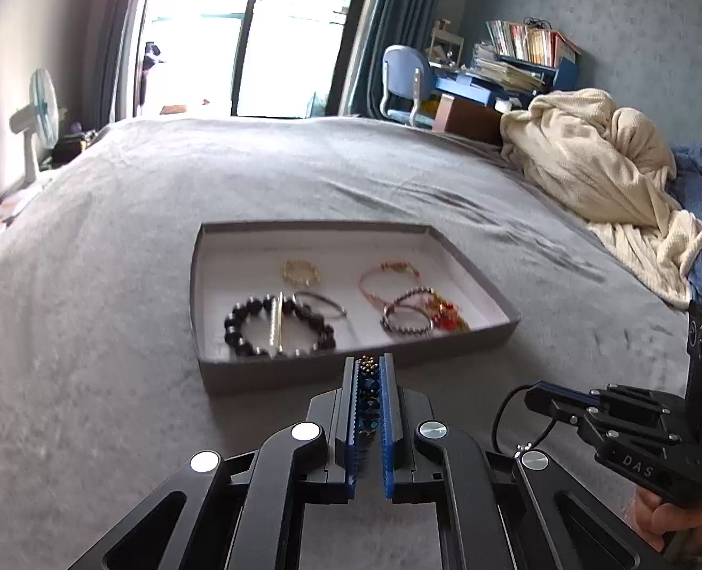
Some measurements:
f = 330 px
Estimate the camera's range to the spot at pixel <437, 247>. Use a full sentence.
The camera sees the spot at pixel <437, 247> at a depth of 0.415 meters.
Report the point-to-point distance between the spot at pixel <528, 29> and the spot at pixel <437, 247>. Use a full sentence.
The straight-line distance between the spot at pixel <528, 29> and the spot at pixel <437, 247> is 1.842 meters.
What depth does the camera see the spot at pixel <528, 29> at? Use a full sentence.
Measured from the camera, the spot at pixel <528, 29> is 1.229 meters away.
What is the true 3D distance from the spot at pixel <526, 92> to the spot at pixel <261, 434>? Use a full sentence.
The 3D distance between the spot at pixel <526, 92> and the spot at pixel <261, 434> comes to 1.624 meters.
What depth would a depth sensor at the camera report for the spot at pixel <380, 81>? Use a full sentence.
Seen from the camera, the spot at pixel <380, 81> lies at a depth of 2.028 meters.
Estimate, in the real 3D scene, the distance from the spot at pixel <179, 181> to the spot at pixel <277, 350>. Use a full sentence.
Going straight from the spot at pixel <179, 181> to the spot at pixel <277, 350> covers 0.393 meters.
Looking at this photo, what's the depth of the spot at pixel <277, 350>? Use a full sentence.
From the viewpoint of this photo, the spot at pixel <277, 350> is 0.235 meters away.
Is the distance from the camera to the spot at pixel <526, 92> greater than the distance to the spot at pixel <179, 181>? Reply YES or NO.
YES.
